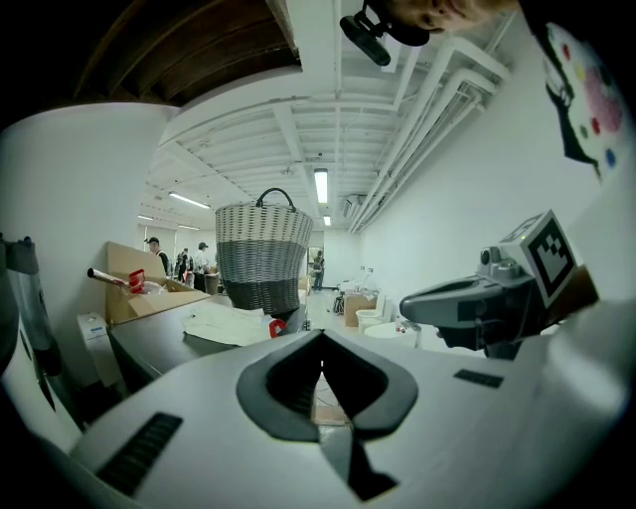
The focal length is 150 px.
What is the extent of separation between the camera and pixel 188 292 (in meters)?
0.741

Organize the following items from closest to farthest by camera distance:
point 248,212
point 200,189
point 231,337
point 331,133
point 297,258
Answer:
point 231,337
point 248,212
point 297,258
point 331,133
point 200,189

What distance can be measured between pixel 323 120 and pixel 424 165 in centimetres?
137.7

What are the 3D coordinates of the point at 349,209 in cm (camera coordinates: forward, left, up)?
(374.5, -83.0, 119.5)

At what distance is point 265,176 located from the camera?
2672 mm

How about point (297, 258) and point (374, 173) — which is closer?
point (297, 258)

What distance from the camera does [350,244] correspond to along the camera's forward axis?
14.734 ft

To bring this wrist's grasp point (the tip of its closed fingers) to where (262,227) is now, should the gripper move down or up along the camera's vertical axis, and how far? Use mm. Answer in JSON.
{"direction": "up", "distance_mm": 149}

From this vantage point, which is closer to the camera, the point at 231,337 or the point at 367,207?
the point at 231,337

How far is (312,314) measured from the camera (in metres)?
3.399

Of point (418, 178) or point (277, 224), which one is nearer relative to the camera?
point (277, 224)

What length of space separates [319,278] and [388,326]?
9.483 ft

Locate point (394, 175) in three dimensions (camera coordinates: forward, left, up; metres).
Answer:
(1.821, -1.076, 1.122)

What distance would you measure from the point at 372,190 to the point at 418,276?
1.585 metres

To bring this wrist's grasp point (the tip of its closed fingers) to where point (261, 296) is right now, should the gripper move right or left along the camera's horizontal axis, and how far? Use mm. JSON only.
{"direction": "left", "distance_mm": 211}

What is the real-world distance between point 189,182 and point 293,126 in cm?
271.8

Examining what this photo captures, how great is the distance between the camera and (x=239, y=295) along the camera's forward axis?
1.665 ft

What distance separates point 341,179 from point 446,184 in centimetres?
189.9

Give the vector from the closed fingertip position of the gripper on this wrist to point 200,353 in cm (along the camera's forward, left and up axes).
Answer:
(14.2, 27.5, -17.2)

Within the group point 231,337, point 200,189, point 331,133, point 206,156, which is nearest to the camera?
point 231,337

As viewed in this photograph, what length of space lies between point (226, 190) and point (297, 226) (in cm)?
357.8

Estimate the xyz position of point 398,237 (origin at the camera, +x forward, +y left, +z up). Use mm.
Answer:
(2416, -1427, 317)

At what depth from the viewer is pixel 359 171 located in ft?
7.849

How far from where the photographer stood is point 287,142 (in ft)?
4.992

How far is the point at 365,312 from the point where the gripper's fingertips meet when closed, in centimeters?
281.9

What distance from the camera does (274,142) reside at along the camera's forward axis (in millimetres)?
1744

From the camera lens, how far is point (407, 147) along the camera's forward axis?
4.246ft
